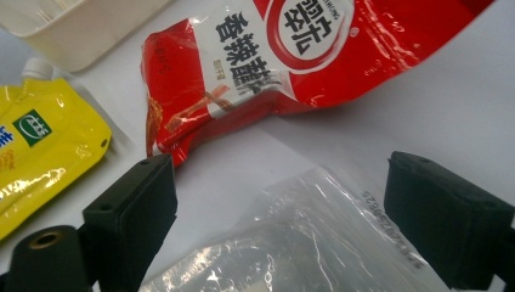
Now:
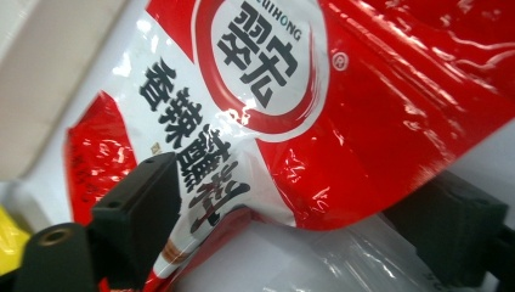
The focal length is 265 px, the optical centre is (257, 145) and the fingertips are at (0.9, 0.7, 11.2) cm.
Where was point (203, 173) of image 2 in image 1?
[248, 80]
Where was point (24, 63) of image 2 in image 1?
out of view
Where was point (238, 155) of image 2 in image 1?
[275, 78]
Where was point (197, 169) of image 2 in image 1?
[244, 78]
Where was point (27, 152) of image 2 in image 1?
[93, 55]
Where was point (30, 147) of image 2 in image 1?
[97, 52]
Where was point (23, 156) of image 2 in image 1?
[89, 57]
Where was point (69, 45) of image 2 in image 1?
out of view
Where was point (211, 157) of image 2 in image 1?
[255, 75]
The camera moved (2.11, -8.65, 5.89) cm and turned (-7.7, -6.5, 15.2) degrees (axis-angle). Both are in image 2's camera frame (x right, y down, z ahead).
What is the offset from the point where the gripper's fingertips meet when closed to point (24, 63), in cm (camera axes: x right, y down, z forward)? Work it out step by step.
Same point in image 1: out of view, so can't triangulate
Estimated depth ≈ 17.9 cm
Right of the camera = (x − centre x) × depth ÷ focal length = (24 − 257) × 17.9 ÷ 265 = -15.7 cm
Down from the camera = (y − centre y) × depth ÷ focal length = (63 − 145) × 17.9 ÷ 265 = -5.5 cm
From the fingertips = (right, down, depth) − fingertips = (-15.7, -5.5, 17.9) − (0.9, 0.7, 11.2) = (-16.6, -6.2, 6.7) cm
Is that point where the fingertips would close? no
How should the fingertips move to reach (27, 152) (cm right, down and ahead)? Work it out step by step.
Same point in image 1: (93, 55)
Lens distortion: small
With the camera's turn undone = (93, 55) rotated by (7.7, 6.5, -15.2) degrees = (104, 64)
Parallax in y = 64 − 152 = -88 px
Pixels from centre = 64 − 145 = -81 px
Depth = (focal length × move down − pixels from centre × move ahead) ÷ parallax = (265 × (-8.65) − (-81) × 5.89) ÷ (-88) = (-2292.25 − (-477.09)) ÷ (-88) = -1815.16 ÷ (-88) = 20.6 cm
Right of the camera ≈ -18.1 cm
Down from the camera ≈ 0.5 cm
From the fingertips = (right, down, depth) − fingertips = (-18.1, 0.5, 20.6) − (0.9, 0.7, 11.2) = (-19.0, -0.2, 9.4) cm
Is that point where the fingertips would close? no
